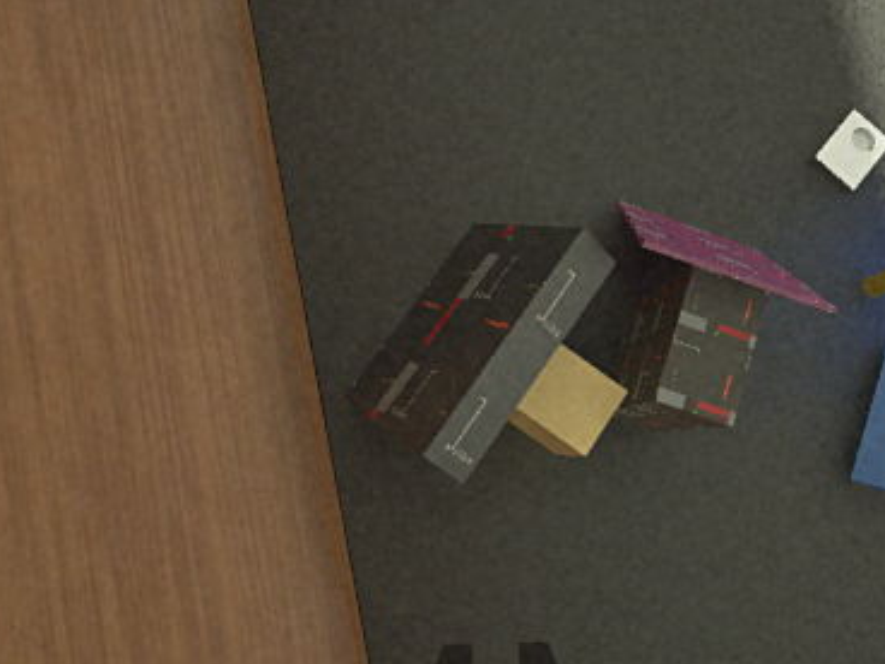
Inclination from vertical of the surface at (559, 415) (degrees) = 89
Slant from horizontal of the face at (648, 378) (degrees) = 90
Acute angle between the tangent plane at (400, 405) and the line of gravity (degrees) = 30
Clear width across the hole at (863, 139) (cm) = 2
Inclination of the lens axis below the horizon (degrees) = 80
